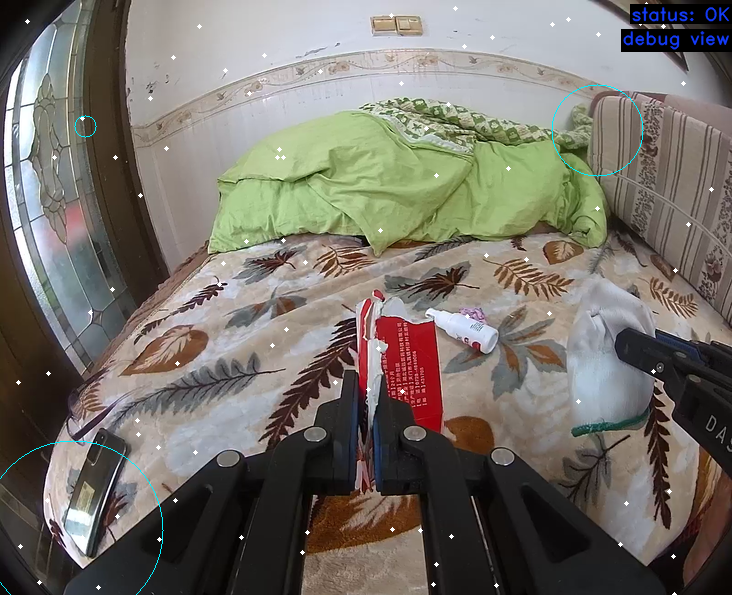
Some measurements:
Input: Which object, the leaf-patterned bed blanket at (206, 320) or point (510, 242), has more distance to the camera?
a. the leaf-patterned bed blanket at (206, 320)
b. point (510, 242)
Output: b.
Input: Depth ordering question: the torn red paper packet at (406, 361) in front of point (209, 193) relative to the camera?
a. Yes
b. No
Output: a.
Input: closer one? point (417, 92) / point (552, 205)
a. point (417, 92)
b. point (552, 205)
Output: b.
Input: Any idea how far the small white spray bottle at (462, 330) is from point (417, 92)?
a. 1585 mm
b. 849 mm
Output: b.
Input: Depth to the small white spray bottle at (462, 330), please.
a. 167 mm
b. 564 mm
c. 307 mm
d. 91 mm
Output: c.
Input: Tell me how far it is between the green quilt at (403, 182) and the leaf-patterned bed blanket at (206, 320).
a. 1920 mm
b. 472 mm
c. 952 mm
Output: b.
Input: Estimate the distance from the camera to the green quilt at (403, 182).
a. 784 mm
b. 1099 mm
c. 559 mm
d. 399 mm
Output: c.
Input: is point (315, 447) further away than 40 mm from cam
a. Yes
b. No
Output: a.
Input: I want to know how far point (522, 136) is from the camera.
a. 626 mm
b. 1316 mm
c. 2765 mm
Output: a.
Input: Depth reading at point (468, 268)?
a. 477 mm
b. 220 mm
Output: a.
